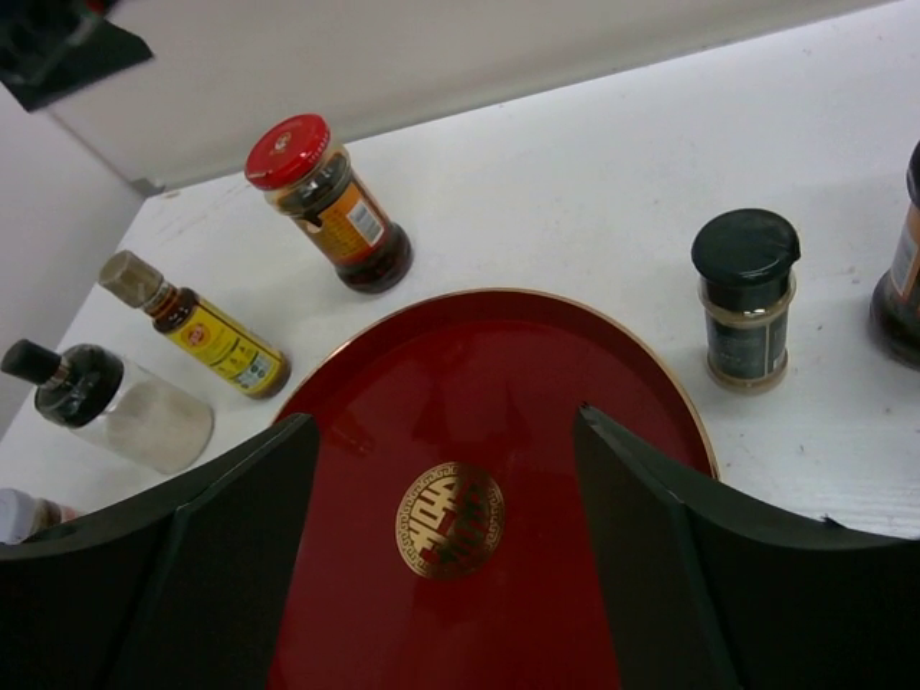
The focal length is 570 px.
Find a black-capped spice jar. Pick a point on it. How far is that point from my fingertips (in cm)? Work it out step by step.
Where the fingertips would meet: pixel (443, 423), depth ≈ 14.9 cm
Black-capped spice jar: pixel (745, 252), depth ≈ 23.3 cm
Ahead = object depth - fingertip depth = 23.3 - 14.9 = 8.4 cm
Right of the fingertips ≈ 12.2 cm
Down from the fingertips ≈ -6.0 cm
Straight-line distance = sqrt(ahead^2 + right^2 + down^2) = sqrt(8.4^2 + 12.2^2 + (-6.0)^2) = 16.0 cm
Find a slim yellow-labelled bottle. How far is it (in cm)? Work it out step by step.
Position in the image: (237, 355)
Edges: (105, 265), (282, 386)
Span in pixels = sqrt((282 - 105)^2 + (386 - 265)^2) = 214 px
Actual span ≈ 15.2 cm
Depth = focal length * actual span / span in pixels = 570 * 15.2 / 214 = 40.5 cm
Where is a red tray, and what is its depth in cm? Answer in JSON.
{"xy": [446, 575], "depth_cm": 31.7}
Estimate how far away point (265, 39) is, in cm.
56.2
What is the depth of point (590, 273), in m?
0.390
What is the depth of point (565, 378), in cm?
35.1
